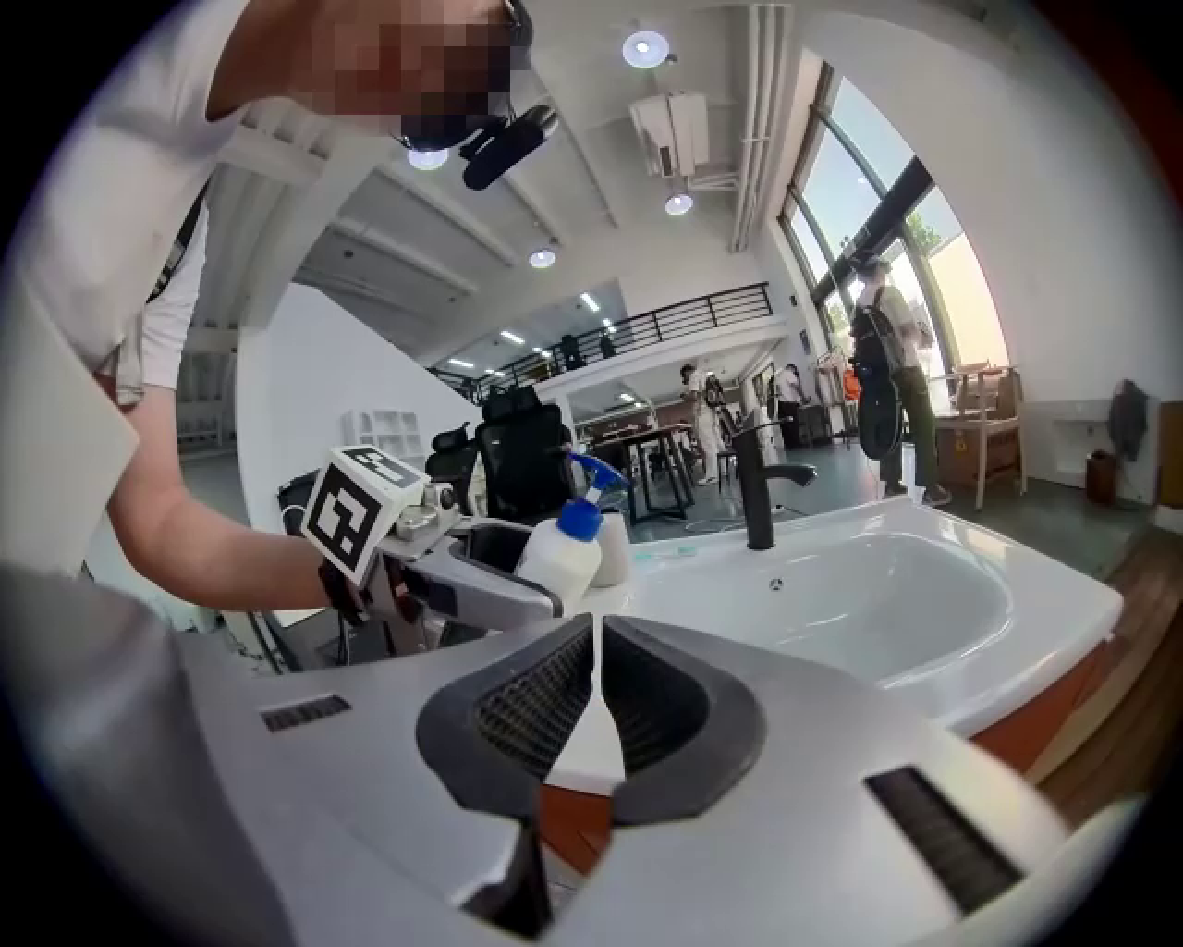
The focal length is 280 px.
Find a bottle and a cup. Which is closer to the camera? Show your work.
Bottle: pixel (566, 537), depth ≈ 18.6 cm
Cup: pixel (610, 541), depth ≈ 39.2 cm
Depths: 18.6 < 39.2
Closer to the camera: bottle
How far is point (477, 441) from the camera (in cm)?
160.2
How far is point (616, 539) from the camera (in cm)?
39.6
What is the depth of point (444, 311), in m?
7.064
